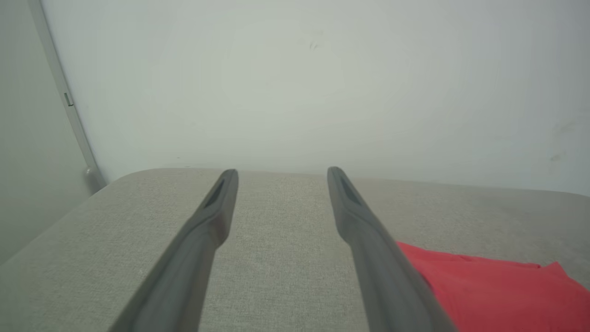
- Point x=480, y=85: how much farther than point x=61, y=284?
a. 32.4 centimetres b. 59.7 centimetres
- a.
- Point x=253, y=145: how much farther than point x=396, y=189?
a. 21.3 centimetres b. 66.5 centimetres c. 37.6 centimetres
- a.
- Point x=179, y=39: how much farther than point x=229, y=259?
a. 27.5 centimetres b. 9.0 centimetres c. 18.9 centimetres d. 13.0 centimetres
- a.
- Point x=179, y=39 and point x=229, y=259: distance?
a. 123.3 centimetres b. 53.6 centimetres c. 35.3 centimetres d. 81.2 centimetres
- b.
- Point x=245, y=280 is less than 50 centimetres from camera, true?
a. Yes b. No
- a.
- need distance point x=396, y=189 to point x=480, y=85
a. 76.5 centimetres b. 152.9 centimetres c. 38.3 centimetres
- c.
